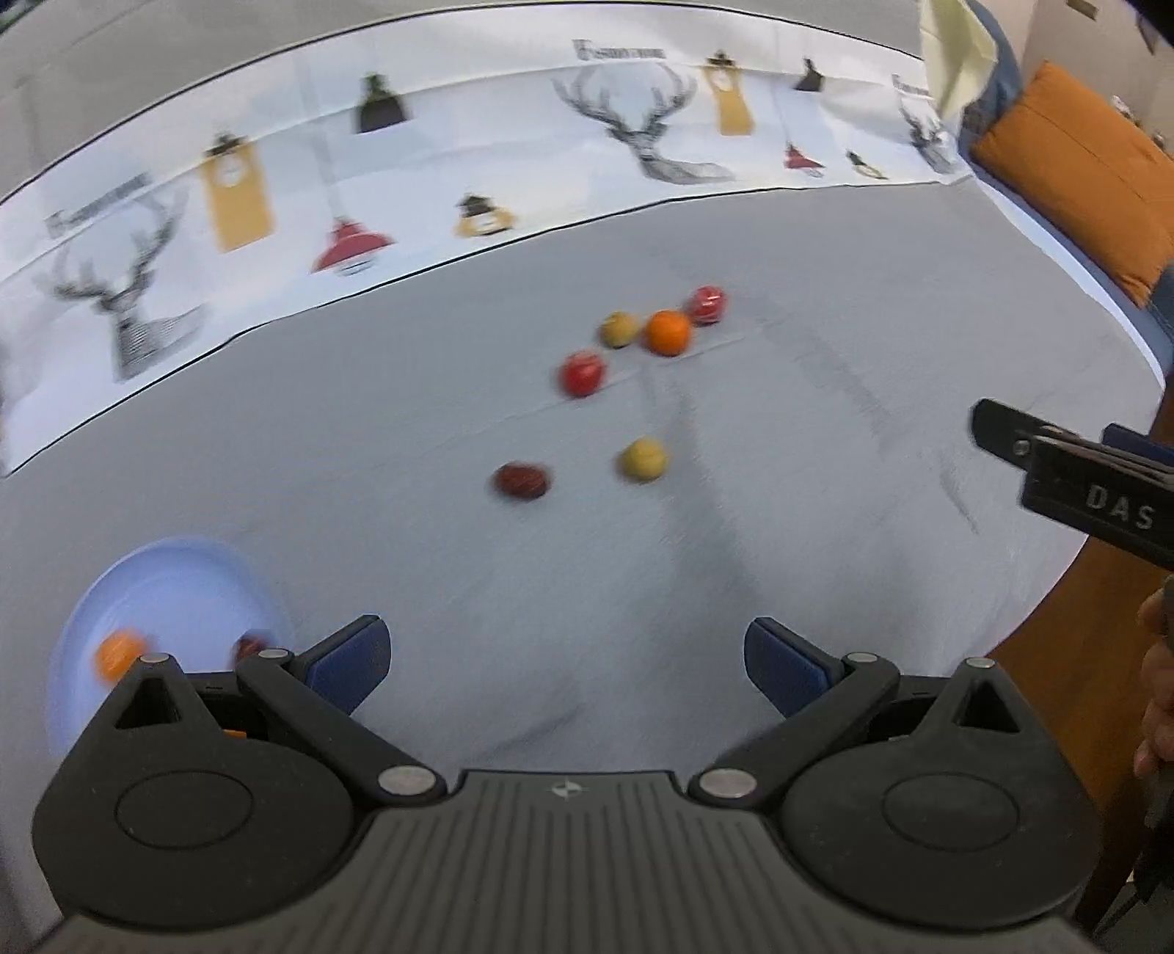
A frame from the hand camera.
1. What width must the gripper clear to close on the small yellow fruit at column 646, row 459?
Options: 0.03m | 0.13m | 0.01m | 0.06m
0.03m
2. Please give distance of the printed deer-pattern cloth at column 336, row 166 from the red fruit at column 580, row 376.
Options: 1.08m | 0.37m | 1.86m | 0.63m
0.37m
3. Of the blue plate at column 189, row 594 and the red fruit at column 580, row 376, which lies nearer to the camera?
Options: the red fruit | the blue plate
the blue plate
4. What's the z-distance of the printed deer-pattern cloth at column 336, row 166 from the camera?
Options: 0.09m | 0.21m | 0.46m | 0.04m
0.46m
